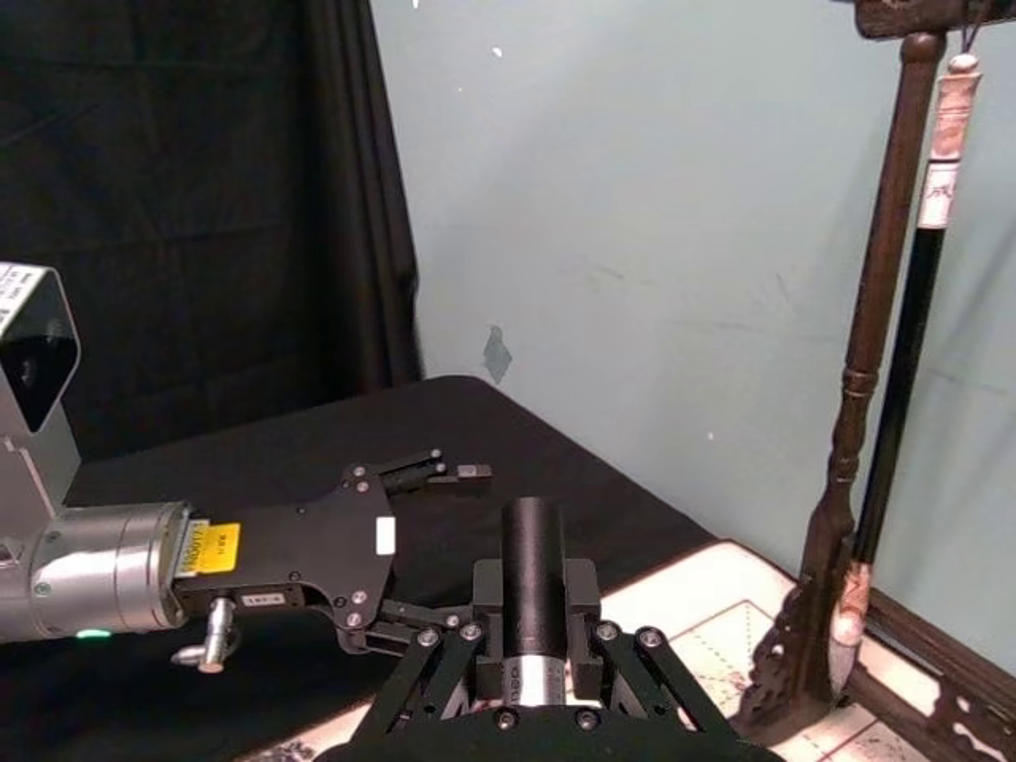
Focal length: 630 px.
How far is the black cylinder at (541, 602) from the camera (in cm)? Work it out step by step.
True size: about 1.5 cm
Opposite edges: (504, 602), (565, 602)
Apparent size = 565 - 504 = 61 px
Depth = focal length * true size / apparent size = 630 * 1.5 / 61 = 15.5 cm
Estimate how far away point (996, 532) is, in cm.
31.5
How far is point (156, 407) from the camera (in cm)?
92.6
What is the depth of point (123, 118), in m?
0.795
